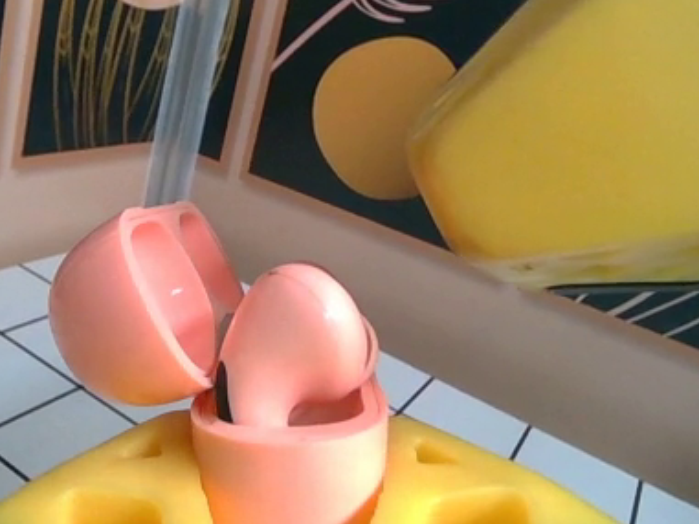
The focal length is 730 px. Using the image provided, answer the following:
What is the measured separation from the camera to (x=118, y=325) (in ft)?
0.235

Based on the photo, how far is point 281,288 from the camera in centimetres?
7.6

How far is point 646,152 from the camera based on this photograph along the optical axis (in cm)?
7.2

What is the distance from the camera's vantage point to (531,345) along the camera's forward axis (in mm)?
780

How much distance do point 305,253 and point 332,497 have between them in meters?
0.796

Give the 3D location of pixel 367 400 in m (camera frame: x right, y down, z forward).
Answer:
(0.002, 0.014, 0.078)

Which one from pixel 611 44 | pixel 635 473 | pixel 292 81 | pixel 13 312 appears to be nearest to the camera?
pixel 611 44

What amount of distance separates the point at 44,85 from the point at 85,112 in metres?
0.070

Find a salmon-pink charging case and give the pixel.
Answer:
(283, 506)

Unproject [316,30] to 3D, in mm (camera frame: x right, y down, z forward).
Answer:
(-37, -262, 802)

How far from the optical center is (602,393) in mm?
762

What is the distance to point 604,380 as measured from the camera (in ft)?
2.488

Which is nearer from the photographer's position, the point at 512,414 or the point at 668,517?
the point at 668,517

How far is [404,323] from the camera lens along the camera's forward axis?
2.729ft

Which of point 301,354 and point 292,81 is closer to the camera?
point 301,354

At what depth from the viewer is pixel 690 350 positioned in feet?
2.367

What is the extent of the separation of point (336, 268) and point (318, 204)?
78 mm

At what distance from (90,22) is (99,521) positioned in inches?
28.92
